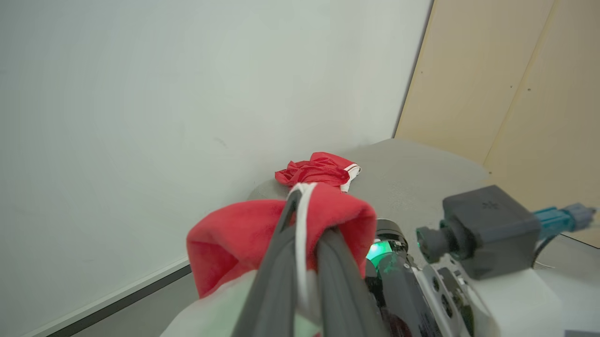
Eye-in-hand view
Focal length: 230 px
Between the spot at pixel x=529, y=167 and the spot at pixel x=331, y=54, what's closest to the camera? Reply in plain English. Comparing how far the spot at pixel x=529, y=167 and the spot at pixel x=331, y=54 are from the camera, the nearer is the spot at pixel x=331, y=54.
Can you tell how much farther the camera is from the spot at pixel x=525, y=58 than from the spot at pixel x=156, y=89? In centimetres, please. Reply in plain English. The camera's distance to the spot at pixel x=525, y=58 is greater than its distance to the spot at pixel x=156, y=89 by 45.7 cm.
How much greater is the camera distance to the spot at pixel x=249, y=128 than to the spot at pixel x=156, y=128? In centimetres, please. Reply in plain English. From the camera, the spot at pixel x=249, y=128 is more distant than the spot at pixel x=156, y=128 by 19.0 cm.
